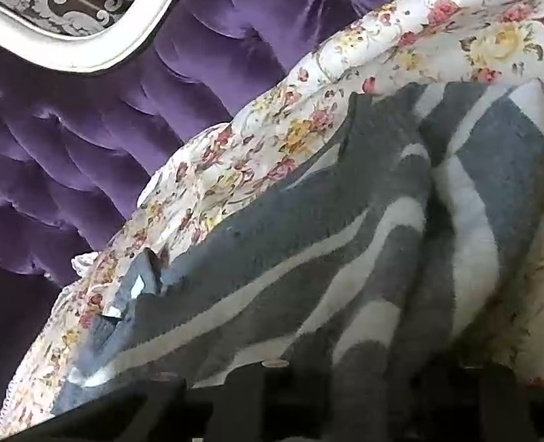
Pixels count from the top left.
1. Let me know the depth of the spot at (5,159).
704 millimetres.
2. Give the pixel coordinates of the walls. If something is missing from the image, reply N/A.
N/A
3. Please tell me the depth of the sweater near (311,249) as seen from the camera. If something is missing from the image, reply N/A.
187 millimetres.
